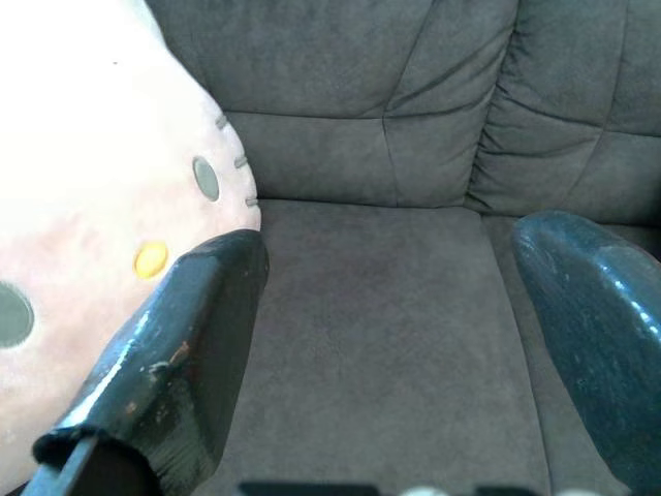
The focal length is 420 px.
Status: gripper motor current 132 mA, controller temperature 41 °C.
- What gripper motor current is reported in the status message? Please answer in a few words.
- 132 mA
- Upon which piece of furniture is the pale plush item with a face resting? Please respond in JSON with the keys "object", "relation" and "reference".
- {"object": "pale plush item", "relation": "on", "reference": "sofa"}
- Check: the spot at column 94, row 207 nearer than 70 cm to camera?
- yes
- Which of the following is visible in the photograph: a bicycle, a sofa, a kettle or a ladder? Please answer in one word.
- Sofa
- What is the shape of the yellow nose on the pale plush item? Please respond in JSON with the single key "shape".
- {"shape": "oval"}
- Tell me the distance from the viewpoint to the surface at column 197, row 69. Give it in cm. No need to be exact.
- Its depth is about 51 cm.
